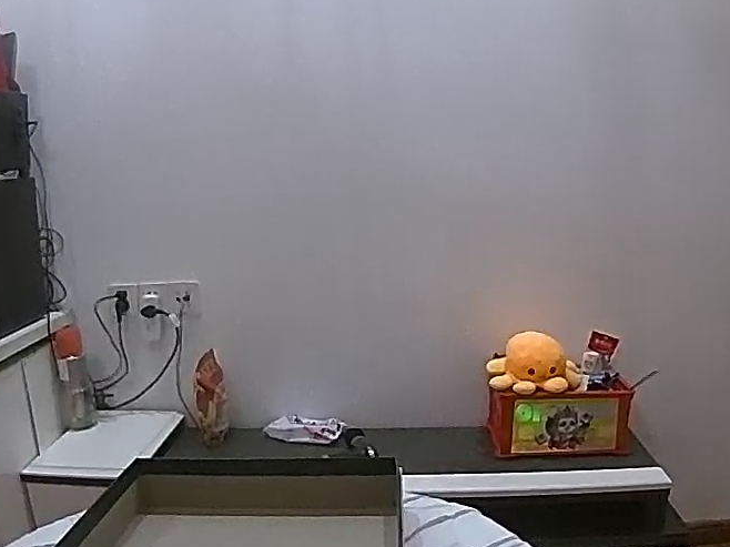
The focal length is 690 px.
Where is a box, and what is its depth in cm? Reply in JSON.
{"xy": [539, 425], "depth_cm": 154.6}
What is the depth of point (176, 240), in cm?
167.9
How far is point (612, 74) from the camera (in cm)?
153.0
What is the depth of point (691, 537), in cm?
181.0
